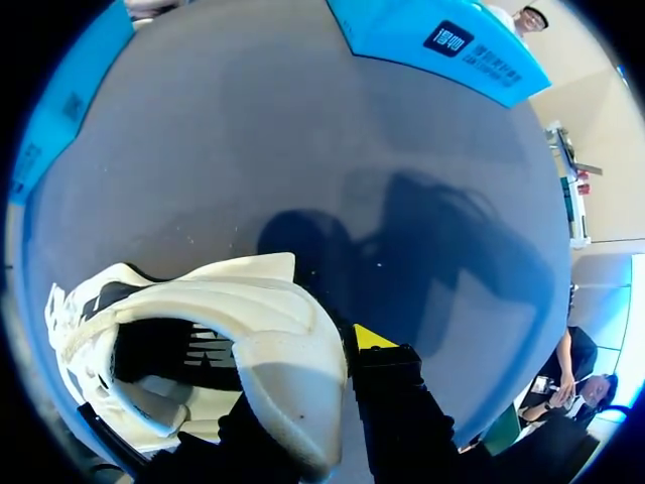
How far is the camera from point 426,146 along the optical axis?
0.625 ft

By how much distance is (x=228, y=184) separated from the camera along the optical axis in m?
0.14

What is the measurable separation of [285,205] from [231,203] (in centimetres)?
4.3

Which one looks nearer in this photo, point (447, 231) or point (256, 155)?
point (256, 155)

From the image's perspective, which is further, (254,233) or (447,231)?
(447,231)

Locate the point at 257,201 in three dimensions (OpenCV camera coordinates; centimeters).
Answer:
(-6.0, -3.5, 15.0)

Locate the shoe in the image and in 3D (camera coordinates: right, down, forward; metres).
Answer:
(202, 312), at (-0.056, 0.027, 0.073)

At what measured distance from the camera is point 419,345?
18.1cm

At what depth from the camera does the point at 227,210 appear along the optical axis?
144 millimetres

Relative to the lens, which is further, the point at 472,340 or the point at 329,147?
the point at 472,340

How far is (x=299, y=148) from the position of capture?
15.9 cm

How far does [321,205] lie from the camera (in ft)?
0.53

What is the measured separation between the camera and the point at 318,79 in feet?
0.54

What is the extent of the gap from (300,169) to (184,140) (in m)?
0.11

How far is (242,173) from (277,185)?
31 millimetres

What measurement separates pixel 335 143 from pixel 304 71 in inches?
3.88

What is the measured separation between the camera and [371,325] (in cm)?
17.0

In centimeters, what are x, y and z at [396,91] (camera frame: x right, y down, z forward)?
(6.8, -17.8, 18.6)
